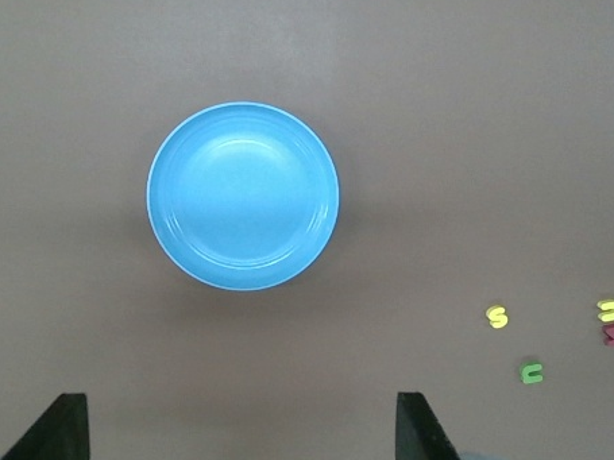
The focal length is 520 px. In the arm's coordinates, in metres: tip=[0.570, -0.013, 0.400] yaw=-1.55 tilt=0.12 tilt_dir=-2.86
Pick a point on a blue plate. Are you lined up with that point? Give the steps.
Blue plate: pixel (244, 196)
Going straight down, the gripper lands at: (254, 187)
Gap right in the image ~ -0.010 m
Gap up in the image ~ -0.009 m
Image right, in the arm's axes = (cos(yaw), sin(yaw)) = (cos(-1.55), sin(-1.55)) = (0.021, -1.000)
Image up, in the arm's axes = (-sin(yaw), cos(yaw)) = (1.000, 0.021)
Move = gap right * image right + gap up * image up = -0.010 * (0.021, -1.000) + (-0.009) * (1.000, 0.021) = (-0.009, 0.010) m
Goal = tip + move = (0.570, -0.013) + (-0.009, 0.010) = (0.561, -0.003) m
Length of the move = sqrt((-0.009)**2 + 0.010**2) = 0.013 m
Lined up (within 0.02 m)? 0.013 < 0.02, so yes
